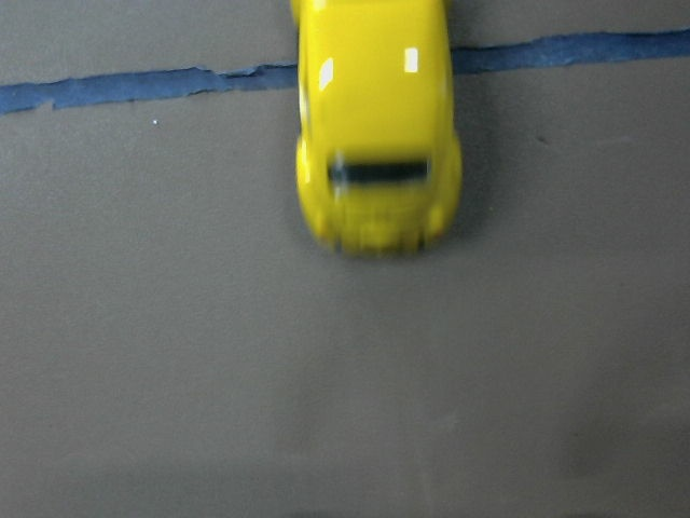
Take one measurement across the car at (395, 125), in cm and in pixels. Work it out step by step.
Real size ~ 4.0 cm
Endpoints: (301, 128), (453, 124)
Size in pixels = sqrt((453 - 301)**2 + (128 - 124)**2) = 152 px
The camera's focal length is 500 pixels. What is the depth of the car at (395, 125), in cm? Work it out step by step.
Depth = focal length * real size / size in pixels = 500 * 4.0 / 152 = 13.2 cm
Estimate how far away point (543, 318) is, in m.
0.157
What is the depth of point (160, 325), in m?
0.163
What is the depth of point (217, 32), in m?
0.161
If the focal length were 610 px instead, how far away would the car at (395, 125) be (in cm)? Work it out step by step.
Depth = focal length * real size / size in pixels = 610 * 4.0 / 152 = 16.1 cm
